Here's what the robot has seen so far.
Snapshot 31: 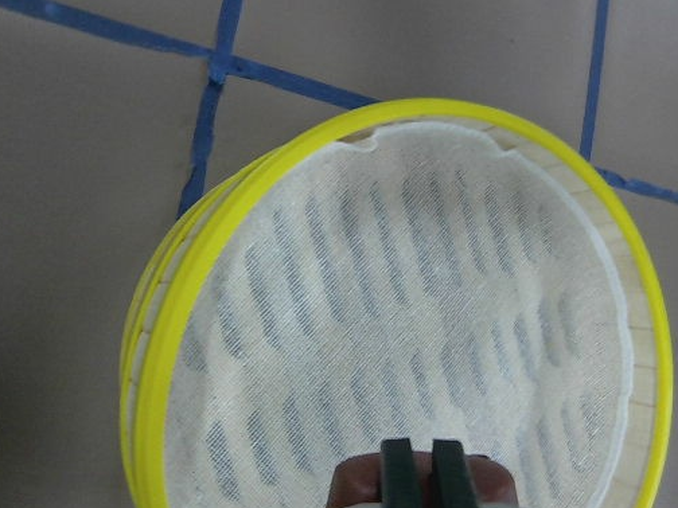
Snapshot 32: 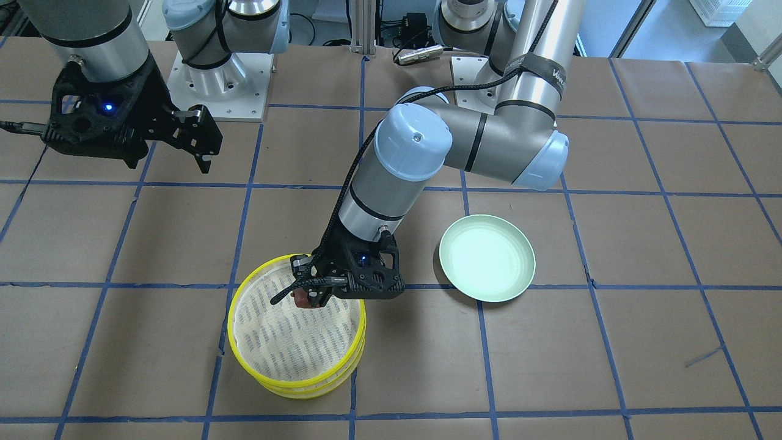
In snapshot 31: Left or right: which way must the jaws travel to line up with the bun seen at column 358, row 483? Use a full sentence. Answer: To grasp the bun seen at column 358, row 483, the jaws have to slide left.
